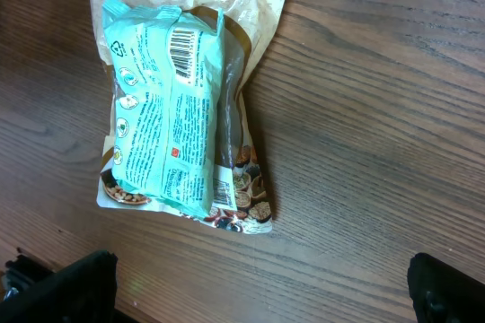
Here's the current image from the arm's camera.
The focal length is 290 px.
The correct sideways move for the gripper to line up with the teal packet is to the left.
To come in line with the gripper, the barcode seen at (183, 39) has to travel across the image to the right.
